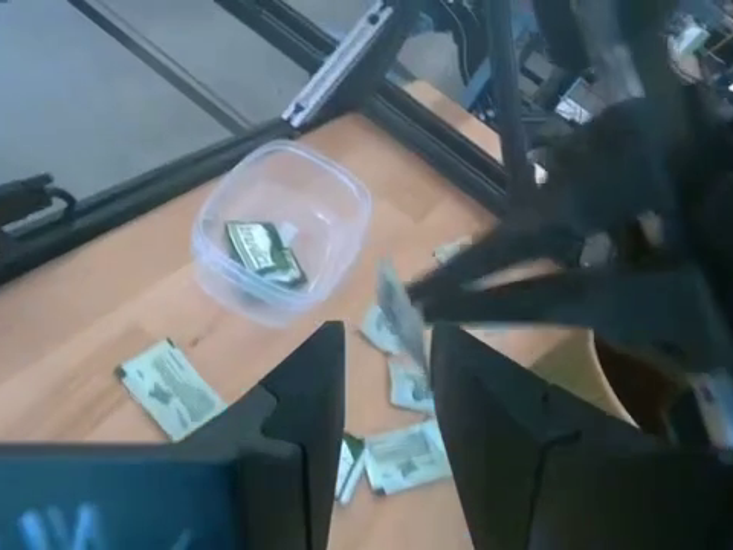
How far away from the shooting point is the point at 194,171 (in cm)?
37.0

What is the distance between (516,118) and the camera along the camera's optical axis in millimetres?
507

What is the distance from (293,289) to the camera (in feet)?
1.104

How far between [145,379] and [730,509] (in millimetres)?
263

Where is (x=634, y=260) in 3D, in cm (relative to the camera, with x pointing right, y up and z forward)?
(7.4, 0.4, 14.1)

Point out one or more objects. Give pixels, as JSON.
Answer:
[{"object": "packet", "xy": [396, 326]}]

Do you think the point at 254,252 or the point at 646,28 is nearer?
the point at 646,28

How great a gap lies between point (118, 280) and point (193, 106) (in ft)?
4.903

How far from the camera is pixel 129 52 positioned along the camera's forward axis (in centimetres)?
164.4

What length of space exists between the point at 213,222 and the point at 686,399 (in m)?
0.284

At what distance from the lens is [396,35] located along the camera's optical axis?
509mm

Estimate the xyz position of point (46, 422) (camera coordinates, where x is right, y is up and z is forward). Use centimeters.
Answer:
(-15.0, -6.9, 22.1)

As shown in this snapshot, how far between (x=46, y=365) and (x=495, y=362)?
9.35 inches

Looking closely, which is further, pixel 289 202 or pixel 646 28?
pixel 289 202

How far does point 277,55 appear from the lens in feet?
1.818

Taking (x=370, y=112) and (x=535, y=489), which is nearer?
(x=535, y=489)

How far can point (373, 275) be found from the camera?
392 millimetres

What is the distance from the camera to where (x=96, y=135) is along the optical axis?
1329 mm
